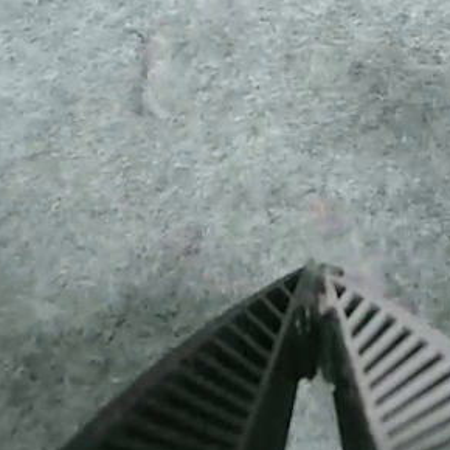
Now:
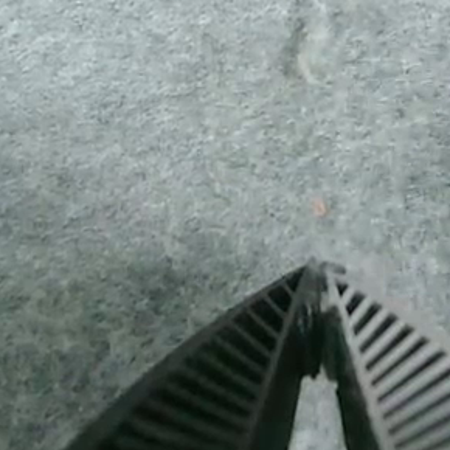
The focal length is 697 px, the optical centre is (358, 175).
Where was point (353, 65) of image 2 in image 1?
[203, 92]
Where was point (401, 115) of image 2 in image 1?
[255, 132]
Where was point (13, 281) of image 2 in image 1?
out of view
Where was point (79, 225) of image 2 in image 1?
out of view
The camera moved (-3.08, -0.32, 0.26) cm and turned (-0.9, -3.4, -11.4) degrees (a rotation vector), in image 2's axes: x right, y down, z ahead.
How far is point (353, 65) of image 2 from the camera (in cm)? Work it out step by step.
Match in image 1: (203, 92)
Lens distortion: small
Without the rotation = (203, 92) rotated by (0.9, 3.4, 11.4) degrees = (266, 57)
Disparity in x = 266 − 353 = -87 px
Pixels from centre = 266 − 358 = -92 px
Depth = (focal length × move right − pixels from centre × move ahead) / disparity = (697 × (-3.08) − (-92) × 0.26) / (-87) = (-2146.76 − (-23.92)) / (-87) = -2122.84 / (-87) = 24.4 cm
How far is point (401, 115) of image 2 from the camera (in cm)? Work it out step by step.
Match in image 1: (255, 132)
Lens distortion: small
Without the rotation = (255, 132) rotated by (0.9, 3.4, 11.4) degrees = (308, 106)
Disparity in x = 308 − 401 = -93 px
Pixels from centre = 308 − 358 = -50 px
Depth = (focal length × move right − pixels from centre × move ahead) / disparity = (697 × (-3.08) − (-50) × 0.26) / (-93) = (-2146.76 − (-13)) / (-93) = -2133.76 / (-93) = 22.9 cm
